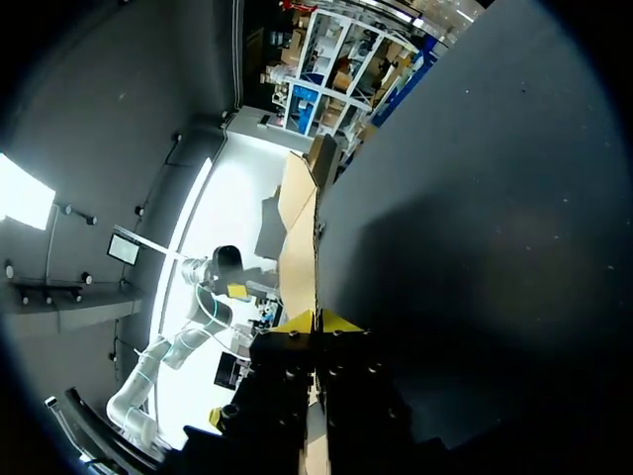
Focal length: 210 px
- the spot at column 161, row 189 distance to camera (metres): 2.85
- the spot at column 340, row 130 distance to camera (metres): 3.24
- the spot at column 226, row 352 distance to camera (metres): 2.75
